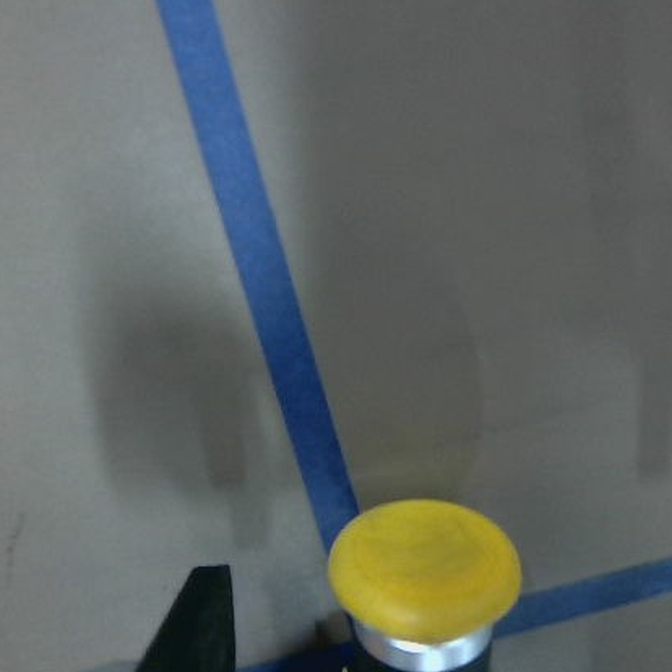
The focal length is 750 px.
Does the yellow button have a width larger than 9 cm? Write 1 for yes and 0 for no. 0
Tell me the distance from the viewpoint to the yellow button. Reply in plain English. I'd estimate 14.6 cm.
